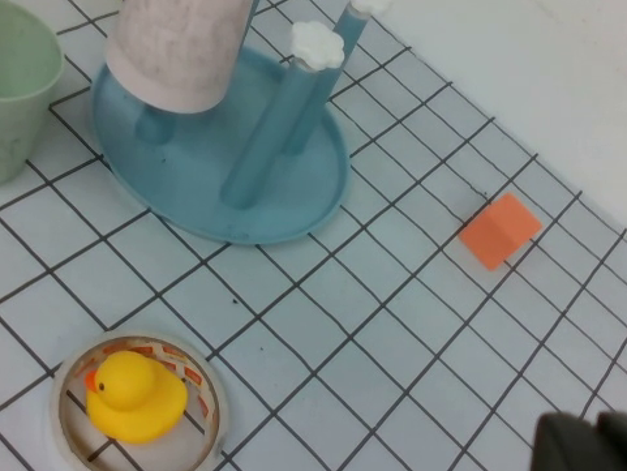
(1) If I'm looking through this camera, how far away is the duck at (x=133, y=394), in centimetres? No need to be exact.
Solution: 37
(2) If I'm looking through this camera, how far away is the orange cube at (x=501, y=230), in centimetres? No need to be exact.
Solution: 56
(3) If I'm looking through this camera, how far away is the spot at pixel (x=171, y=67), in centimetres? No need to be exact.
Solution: 43
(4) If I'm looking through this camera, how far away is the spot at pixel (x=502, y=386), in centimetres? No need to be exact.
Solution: 52
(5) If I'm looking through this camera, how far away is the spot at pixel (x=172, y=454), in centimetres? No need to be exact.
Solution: 40
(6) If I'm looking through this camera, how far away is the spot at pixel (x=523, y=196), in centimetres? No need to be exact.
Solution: 65
